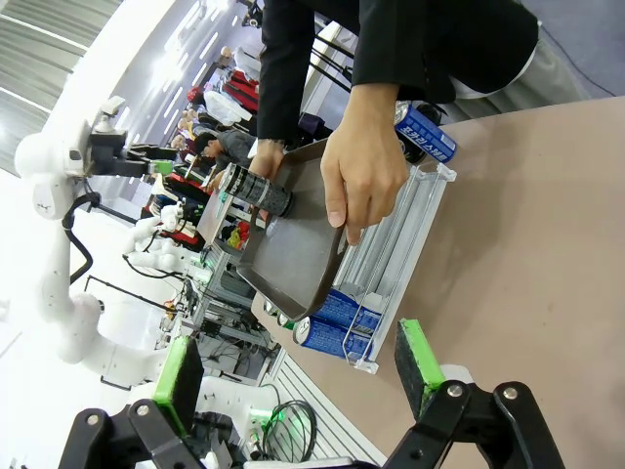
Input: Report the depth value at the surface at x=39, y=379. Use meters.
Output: 2.79 metres
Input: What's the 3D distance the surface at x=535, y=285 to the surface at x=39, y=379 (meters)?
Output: 4.23 metres
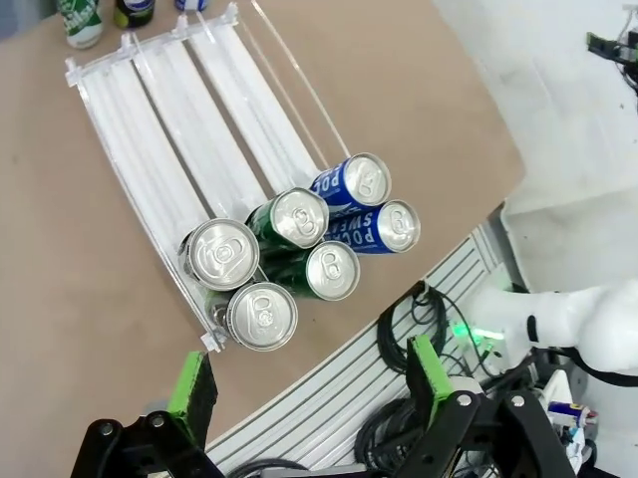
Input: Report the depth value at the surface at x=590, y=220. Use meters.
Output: 1.39 metres
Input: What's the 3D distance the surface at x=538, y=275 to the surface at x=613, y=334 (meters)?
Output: 1.60 metres
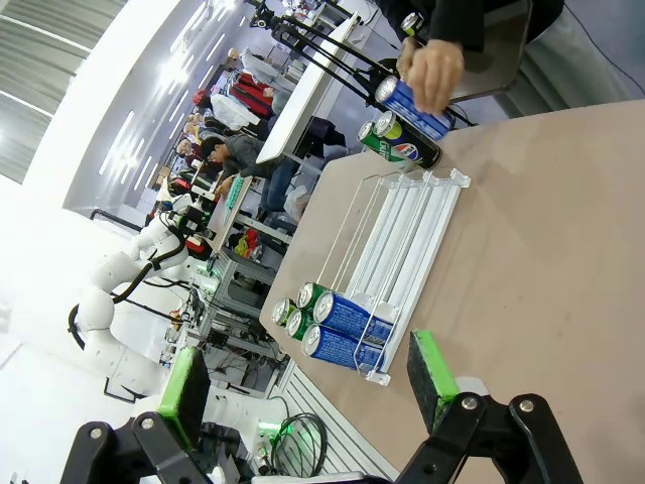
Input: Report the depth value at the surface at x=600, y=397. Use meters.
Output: 0.28 metres
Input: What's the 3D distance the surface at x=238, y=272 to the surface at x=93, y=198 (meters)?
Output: 2.36 metres
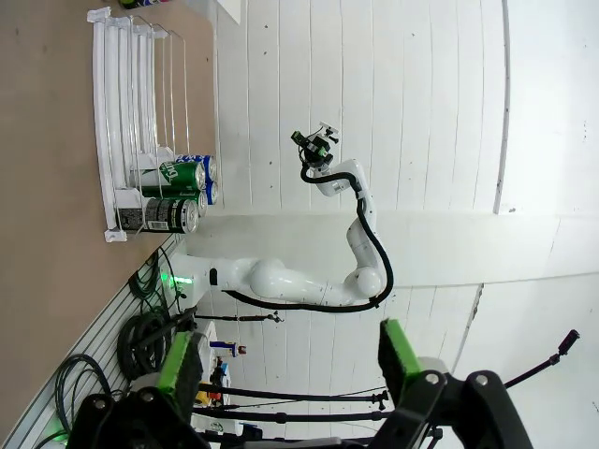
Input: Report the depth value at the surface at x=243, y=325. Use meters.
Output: 2.63 metres
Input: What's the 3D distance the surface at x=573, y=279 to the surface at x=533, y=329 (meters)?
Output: 0.62 metres
